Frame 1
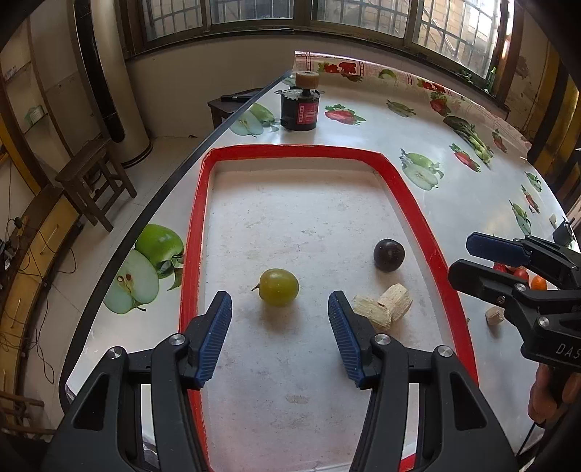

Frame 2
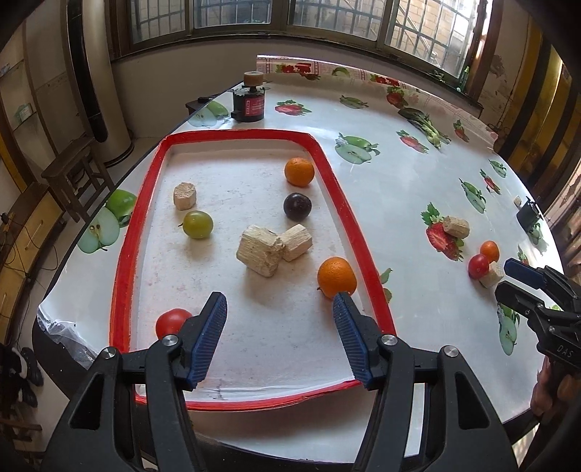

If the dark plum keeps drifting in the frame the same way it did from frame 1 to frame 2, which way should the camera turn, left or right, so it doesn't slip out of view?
left
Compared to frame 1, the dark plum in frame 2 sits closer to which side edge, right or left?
left
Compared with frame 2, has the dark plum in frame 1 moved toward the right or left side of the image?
right
